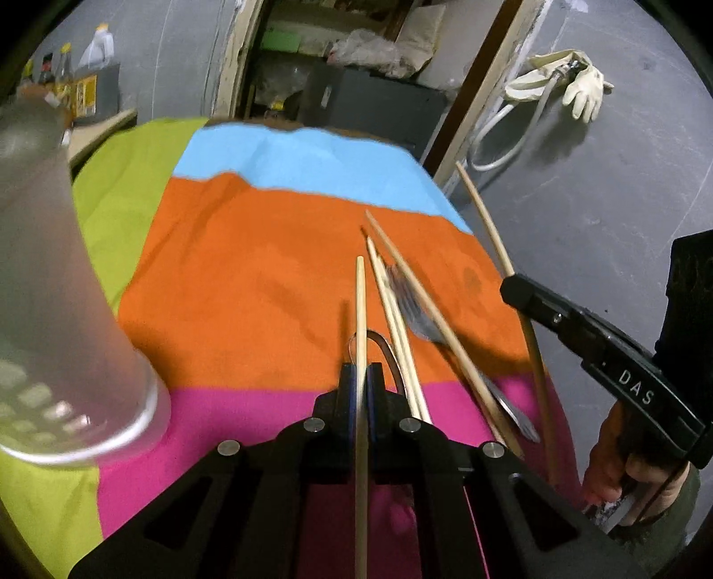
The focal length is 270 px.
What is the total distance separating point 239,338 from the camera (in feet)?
0.48

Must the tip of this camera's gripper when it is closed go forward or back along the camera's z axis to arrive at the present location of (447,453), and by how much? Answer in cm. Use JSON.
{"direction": "back", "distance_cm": 6.5}

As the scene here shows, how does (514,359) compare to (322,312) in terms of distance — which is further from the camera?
(514,359)

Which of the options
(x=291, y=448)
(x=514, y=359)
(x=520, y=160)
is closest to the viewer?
(x=291, y=448)

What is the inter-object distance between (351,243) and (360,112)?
0.94 meters

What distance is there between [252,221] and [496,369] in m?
0.23

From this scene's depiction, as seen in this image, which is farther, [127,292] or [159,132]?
[159,132]

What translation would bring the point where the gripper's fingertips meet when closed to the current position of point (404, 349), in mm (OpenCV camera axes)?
(31, -3, 45)

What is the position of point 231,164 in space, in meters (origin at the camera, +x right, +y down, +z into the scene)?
(-0.129, -0.138, 0.231)

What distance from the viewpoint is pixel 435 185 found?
367mm

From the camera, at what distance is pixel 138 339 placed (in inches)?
4.81

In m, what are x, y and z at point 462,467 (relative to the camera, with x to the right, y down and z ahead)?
(0.030, 0.048, 0.064)

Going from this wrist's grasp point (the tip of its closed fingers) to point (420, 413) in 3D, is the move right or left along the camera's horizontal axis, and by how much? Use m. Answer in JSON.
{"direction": "right", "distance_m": 0.037}

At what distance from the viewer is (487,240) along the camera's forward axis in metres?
0.82

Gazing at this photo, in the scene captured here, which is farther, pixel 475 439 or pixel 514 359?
pixel 514 359

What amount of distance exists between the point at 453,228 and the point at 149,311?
305 millimetres

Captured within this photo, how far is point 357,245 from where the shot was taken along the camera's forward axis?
0.23 meters

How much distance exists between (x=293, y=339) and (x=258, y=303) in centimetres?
3.3

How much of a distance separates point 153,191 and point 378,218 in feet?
0.73

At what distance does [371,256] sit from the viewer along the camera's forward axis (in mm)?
225

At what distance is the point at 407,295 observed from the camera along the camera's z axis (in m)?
0.21

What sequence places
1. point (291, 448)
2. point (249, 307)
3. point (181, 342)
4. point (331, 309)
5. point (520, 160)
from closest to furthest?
point (291, 448) < point (181, 342) < point (249, 307) < point (331, 309) < point (520, 160)

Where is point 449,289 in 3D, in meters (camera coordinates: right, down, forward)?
(0.082, -0.010, 0.236)

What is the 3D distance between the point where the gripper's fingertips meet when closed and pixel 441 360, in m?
0.08

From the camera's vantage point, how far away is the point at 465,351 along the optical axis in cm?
19.6

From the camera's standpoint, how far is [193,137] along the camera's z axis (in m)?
0.25

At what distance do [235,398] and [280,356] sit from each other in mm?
36
